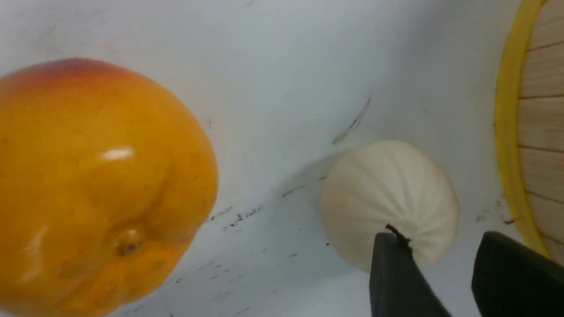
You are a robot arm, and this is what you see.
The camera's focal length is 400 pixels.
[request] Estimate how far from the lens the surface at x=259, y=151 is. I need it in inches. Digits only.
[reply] 6.8
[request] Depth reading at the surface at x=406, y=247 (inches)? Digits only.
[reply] 4.1
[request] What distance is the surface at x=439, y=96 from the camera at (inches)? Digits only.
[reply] 6.7
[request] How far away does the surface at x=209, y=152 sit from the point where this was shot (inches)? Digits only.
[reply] 5.4
